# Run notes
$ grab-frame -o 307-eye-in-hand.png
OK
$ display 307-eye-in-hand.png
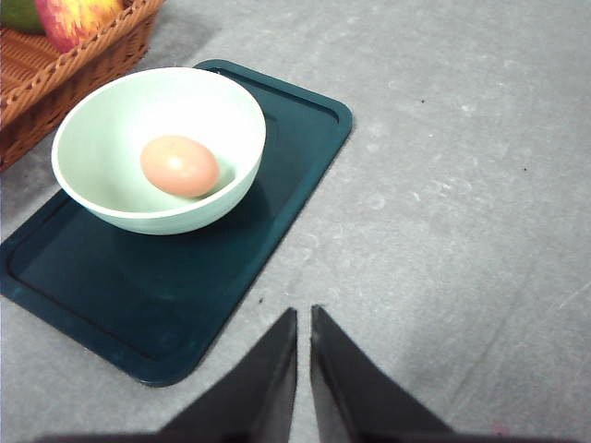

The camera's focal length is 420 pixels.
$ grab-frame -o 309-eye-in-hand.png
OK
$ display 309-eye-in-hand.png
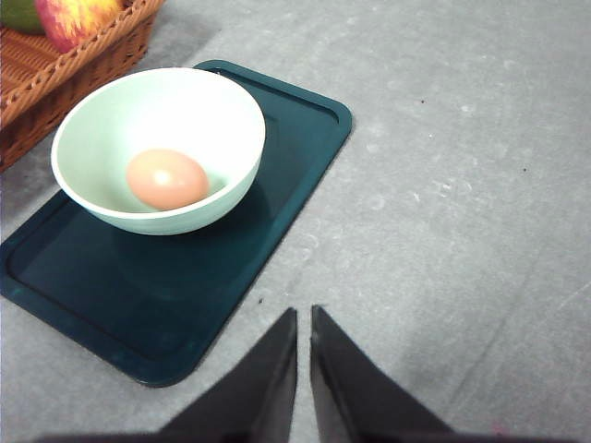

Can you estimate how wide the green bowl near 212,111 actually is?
124 millimetres.
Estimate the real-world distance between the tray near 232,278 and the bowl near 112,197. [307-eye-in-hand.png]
95 millimetres.
